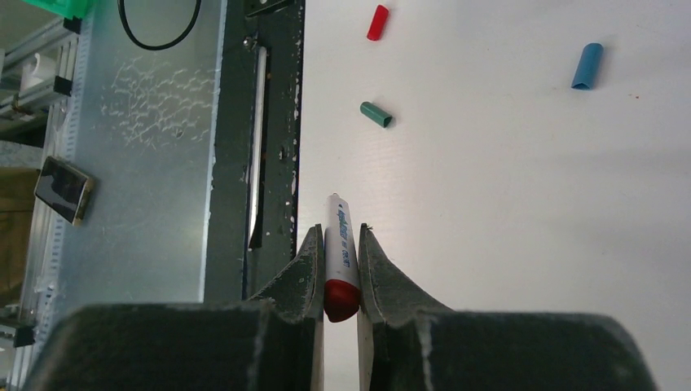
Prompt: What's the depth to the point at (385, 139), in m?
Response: Roughly 0.32 m.

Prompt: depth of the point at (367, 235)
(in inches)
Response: The camera is 5 in from the point at (367, 235).

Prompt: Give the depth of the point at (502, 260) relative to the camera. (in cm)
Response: The point at (502, 260) sits about 26 cm away.

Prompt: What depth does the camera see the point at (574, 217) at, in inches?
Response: Its depth is about 10 in.

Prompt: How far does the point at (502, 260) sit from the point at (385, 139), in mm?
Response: About 140 mm apart.

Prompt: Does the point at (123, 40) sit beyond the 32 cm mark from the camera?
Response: yes

